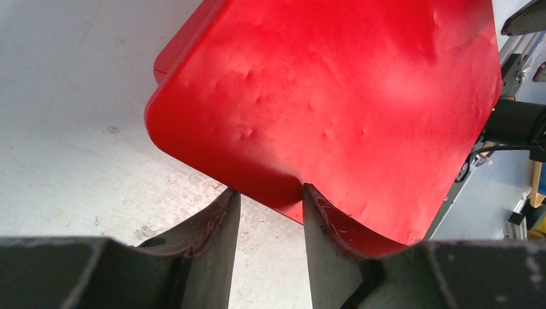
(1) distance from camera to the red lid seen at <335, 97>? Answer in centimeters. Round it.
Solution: Looks like 15 centimeters.
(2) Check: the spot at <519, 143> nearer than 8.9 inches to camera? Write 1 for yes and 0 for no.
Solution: 0
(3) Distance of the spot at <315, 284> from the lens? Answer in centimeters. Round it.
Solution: The depth is 10 centimeters.
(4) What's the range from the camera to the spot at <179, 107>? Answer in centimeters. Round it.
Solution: I'd estimate 10 centimeters.
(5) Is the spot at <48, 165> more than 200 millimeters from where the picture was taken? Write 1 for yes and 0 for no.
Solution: 0
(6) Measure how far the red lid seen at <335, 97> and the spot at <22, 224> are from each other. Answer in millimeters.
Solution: They're about 175 millimeters apart.
